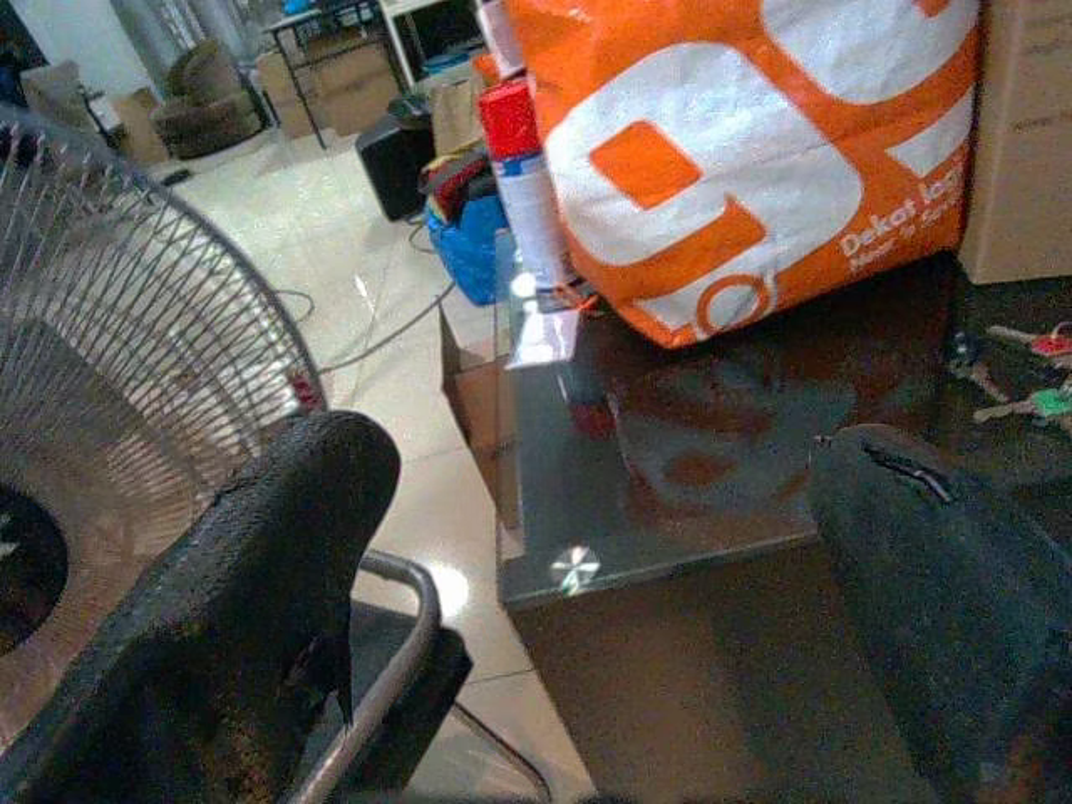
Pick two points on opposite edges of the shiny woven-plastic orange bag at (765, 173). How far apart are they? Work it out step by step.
True size ≈ 29.0 cm
Edge pixels: (551, 173), (963, 173)
Size in pixels = 963 - 551 = 412 px
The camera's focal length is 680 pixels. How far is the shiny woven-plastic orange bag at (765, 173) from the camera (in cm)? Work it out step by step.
Distance = focal length · true size / size in pixels = 680 · 29.0 / 412 = 47.9 cm
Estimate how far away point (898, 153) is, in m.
0.451
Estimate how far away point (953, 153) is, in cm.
46.3
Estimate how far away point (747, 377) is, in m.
0.490
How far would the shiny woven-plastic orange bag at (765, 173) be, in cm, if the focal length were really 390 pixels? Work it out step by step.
Distance = focal length · true size / size in pixels = 390 · 29.0 / 412 = 27.5 cm
